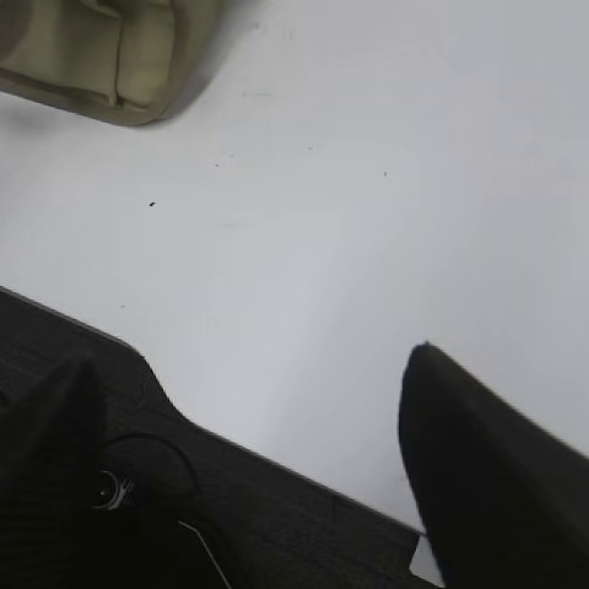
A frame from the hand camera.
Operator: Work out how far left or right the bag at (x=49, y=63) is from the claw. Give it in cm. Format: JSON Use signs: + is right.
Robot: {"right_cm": -11.6}
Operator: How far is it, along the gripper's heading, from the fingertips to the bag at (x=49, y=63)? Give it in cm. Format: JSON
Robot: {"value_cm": 28.5}
